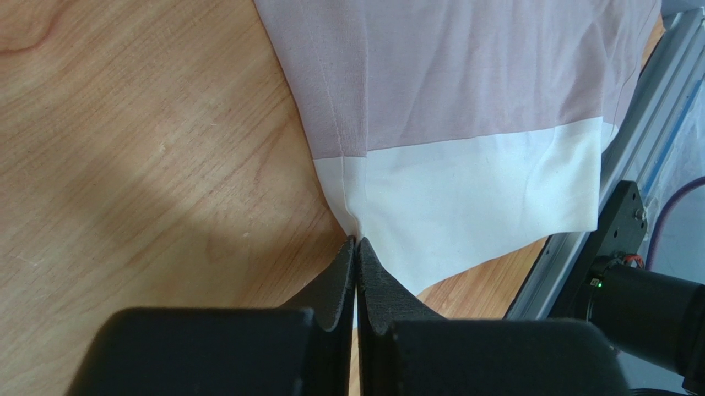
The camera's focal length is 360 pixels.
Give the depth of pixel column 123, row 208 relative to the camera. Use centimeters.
10.5
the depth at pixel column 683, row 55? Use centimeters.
34.4
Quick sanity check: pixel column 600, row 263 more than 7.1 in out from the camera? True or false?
True.
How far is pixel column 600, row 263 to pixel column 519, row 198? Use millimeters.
113
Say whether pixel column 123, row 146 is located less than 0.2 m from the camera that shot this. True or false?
True.
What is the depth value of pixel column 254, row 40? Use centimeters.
11.9
